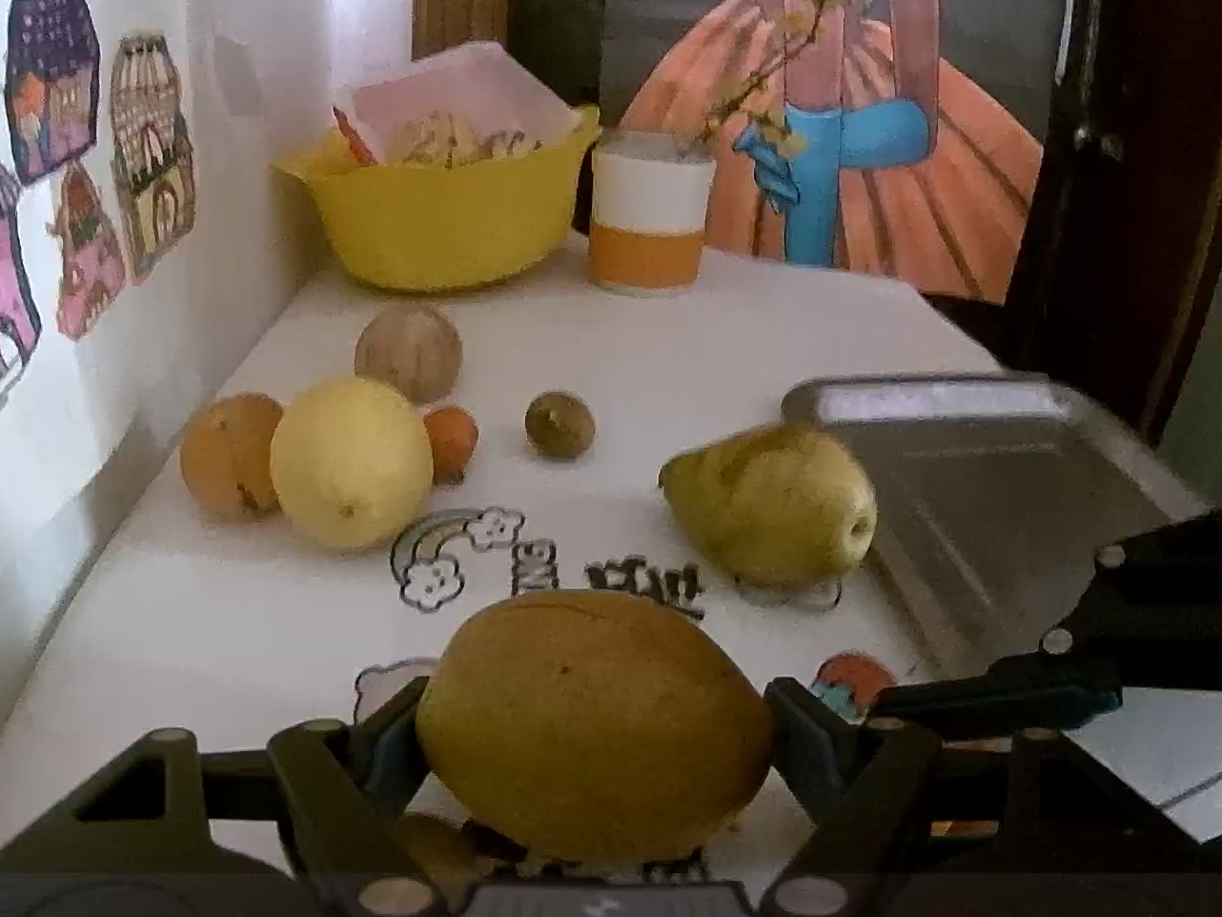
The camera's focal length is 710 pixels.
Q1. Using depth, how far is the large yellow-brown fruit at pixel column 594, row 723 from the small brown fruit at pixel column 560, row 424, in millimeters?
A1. roughly 175 mm

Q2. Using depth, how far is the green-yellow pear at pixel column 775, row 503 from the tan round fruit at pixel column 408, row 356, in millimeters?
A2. roughly 179 mm

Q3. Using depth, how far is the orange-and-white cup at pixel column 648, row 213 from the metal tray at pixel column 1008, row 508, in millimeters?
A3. roughly 281 mm

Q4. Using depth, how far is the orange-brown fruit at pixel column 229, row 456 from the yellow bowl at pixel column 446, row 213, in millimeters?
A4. roughly 216 mm

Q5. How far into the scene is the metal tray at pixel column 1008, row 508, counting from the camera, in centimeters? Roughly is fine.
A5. roughly 27 cm

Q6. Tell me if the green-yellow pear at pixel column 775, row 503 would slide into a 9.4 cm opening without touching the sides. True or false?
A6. true

